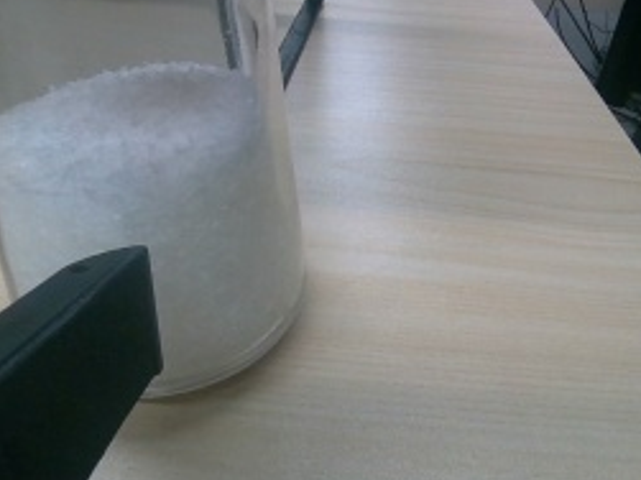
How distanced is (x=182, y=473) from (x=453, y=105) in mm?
188

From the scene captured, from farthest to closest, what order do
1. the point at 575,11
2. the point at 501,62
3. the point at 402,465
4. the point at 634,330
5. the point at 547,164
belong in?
the point at 575,11, the point at 501,62, the point at 547,164, the point at 634,330, the point at 402,465

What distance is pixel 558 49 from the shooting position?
30.2 centimetres

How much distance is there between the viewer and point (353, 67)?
27.3 cm

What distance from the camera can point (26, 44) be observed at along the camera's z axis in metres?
0.08

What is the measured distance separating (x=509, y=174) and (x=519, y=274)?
5.5 cm

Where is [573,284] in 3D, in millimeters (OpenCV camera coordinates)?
(70, 12, 149)

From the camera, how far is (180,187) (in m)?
0.09

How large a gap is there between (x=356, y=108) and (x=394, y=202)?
7.1 cm

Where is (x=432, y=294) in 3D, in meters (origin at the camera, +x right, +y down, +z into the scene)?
(0.030, 0.015, 0.146)

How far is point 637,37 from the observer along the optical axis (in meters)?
1.13

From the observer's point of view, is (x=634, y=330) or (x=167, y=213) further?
(x=634, y=330)

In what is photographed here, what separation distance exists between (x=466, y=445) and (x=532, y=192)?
0.338 ft

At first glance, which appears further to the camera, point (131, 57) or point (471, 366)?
point (471, 366)

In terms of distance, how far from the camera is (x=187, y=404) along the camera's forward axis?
121mm

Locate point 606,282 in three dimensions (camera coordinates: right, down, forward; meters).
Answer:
(0.080, 0.012, 0.149)

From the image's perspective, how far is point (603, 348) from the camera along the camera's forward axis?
0.430ft

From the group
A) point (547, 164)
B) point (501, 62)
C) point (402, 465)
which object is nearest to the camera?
point (402, 465)

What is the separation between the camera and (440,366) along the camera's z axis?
128mm

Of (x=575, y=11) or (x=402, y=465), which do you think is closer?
(x=402, y=465)

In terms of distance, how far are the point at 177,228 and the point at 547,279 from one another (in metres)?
0.10

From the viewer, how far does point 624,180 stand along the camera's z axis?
0.19 meters
